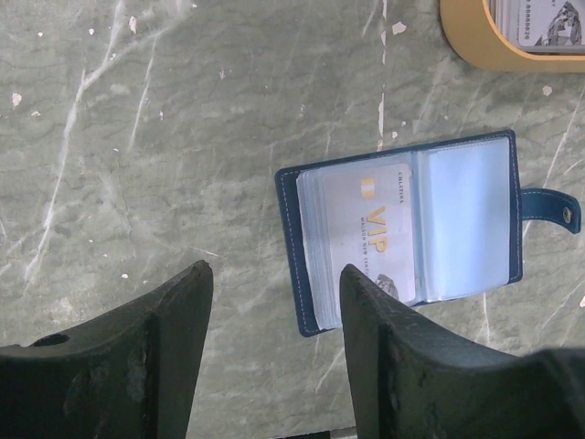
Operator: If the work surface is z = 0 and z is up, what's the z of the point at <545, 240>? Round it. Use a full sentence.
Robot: Measured up from the work surface, the point at <545, 240> is at 0.00 m.
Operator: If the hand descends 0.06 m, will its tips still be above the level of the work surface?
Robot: yes
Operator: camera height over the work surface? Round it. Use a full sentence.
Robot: The lens's height over the work surface is 0.22 m.
